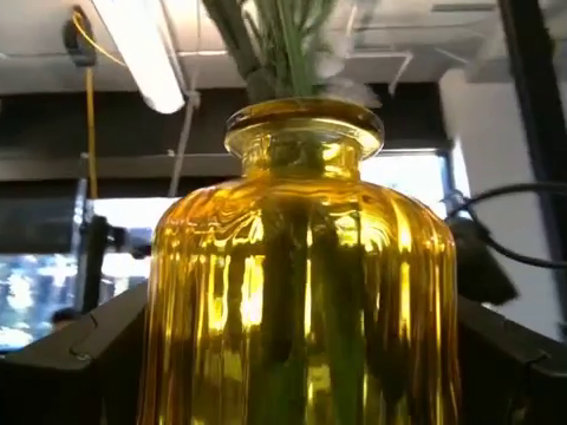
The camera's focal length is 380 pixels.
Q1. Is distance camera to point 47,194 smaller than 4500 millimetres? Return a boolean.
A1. True

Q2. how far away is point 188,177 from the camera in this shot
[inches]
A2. Estimated at 119.1 inches.

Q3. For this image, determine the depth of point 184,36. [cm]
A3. Approximately 247.5 centimetres.

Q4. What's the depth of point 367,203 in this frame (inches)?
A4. About 2.8 inches.

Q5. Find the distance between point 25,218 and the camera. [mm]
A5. 2729 millimetres from the camera.

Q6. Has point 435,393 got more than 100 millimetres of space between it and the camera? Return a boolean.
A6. False

